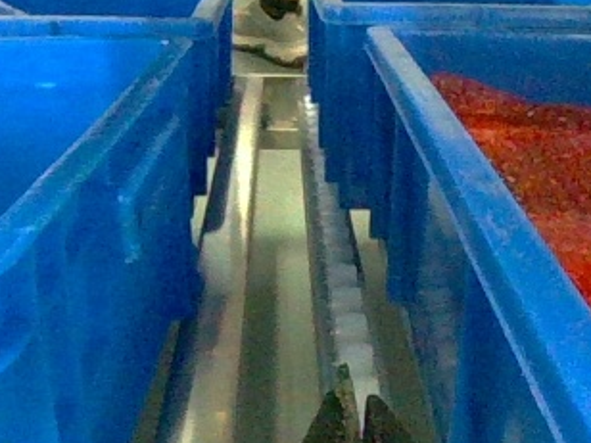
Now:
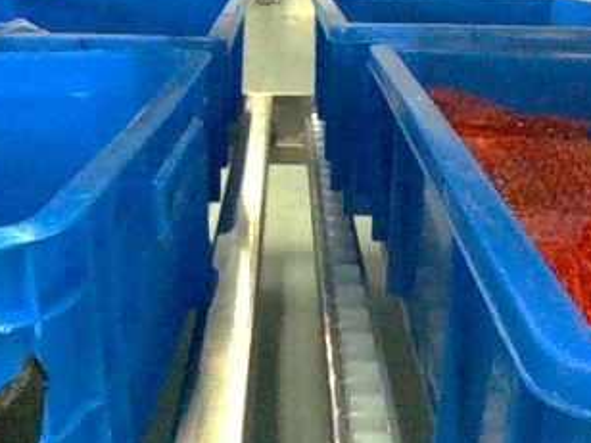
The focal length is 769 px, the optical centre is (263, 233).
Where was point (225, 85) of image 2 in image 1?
[210, 71]
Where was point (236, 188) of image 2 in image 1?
[225, 179]
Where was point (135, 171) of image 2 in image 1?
[96, 185]
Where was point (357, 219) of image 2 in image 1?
[354, 213]
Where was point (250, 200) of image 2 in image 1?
[239, 192]
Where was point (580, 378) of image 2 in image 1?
out of view
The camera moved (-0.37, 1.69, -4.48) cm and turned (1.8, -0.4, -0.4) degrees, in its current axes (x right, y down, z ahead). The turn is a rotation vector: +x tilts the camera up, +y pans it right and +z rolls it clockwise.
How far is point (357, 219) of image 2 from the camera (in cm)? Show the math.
Same point in image 1: (354, 213)
Lens distortion: small
Corrected for the turn = (354, 213) rotated by (-1.8, 0.4, 0.4) degrees = (359, 238)
Disparity in y = 238 - 219 = 19 px
Pixels from centre = 238 - 233 = 5 px
Depth = (focal length × move down - pixels from centre × move ahead) / disparity = (769 × 1.69 - 5 × (-4.48)) / 19 = (1299.61 - (-22.4)) / 19 = 1322.01 / 19 = 69.6 cm
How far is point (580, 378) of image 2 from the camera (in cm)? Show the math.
Same point in image 1: out of view, so can't triangulate
Depth by eye ≈ 18.3 cm
